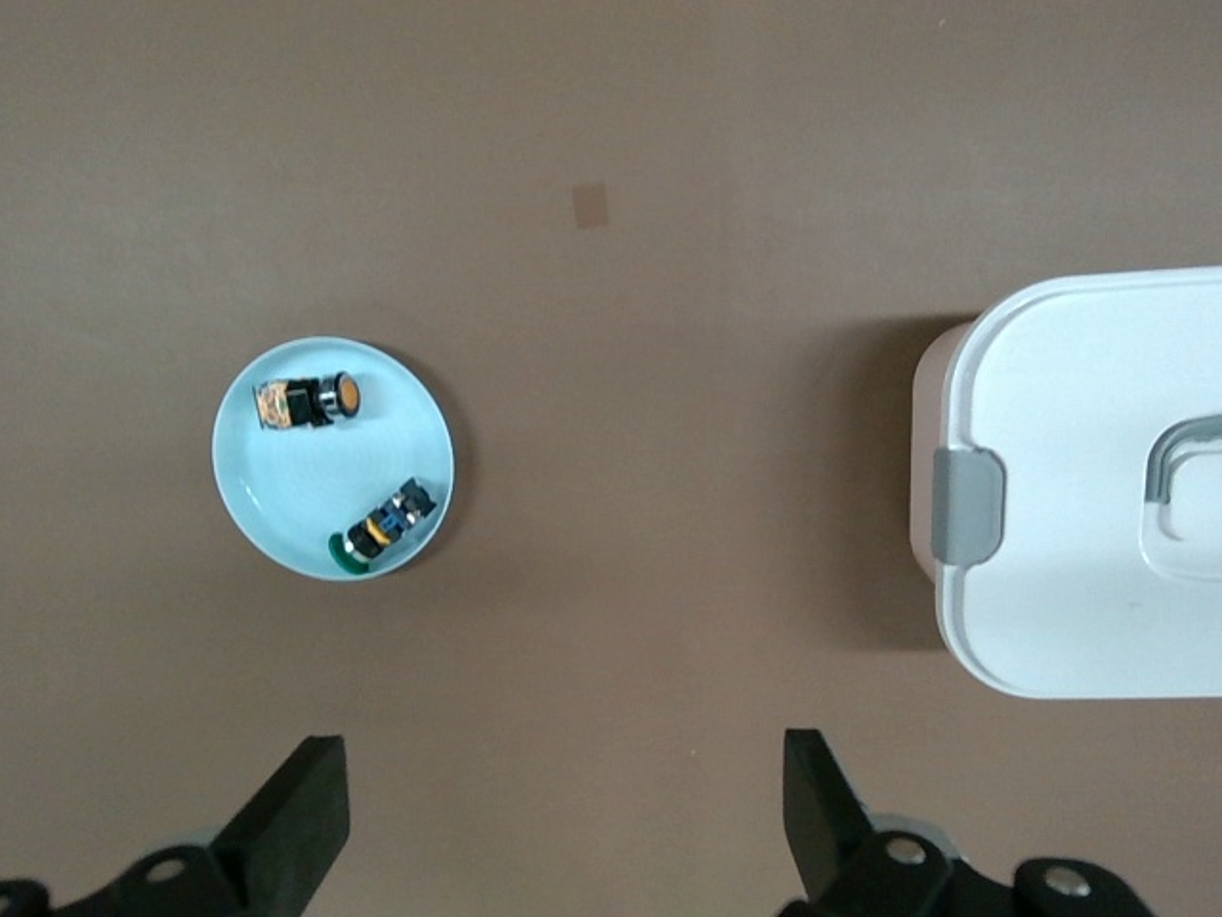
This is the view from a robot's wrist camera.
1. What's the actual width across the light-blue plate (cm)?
18.5 cm
